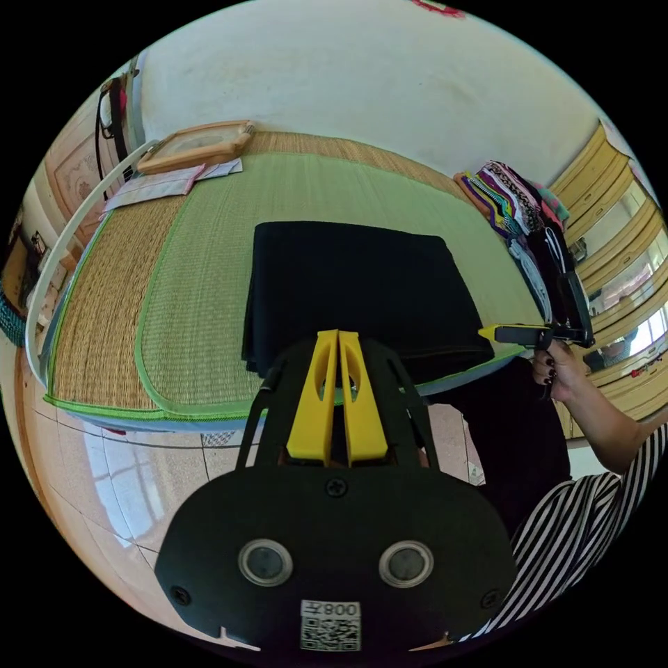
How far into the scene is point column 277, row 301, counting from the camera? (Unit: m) 0.273 m.
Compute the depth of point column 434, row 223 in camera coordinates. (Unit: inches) That's 22.9 in.
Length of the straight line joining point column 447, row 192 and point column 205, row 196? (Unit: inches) Somewhere around 42.9 in.
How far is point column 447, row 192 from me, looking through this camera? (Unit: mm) Approximately 763 mm.
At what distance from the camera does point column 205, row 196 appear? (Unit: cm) Around 39.0 cm.
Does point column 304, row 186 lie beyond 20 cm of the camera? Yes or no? yes
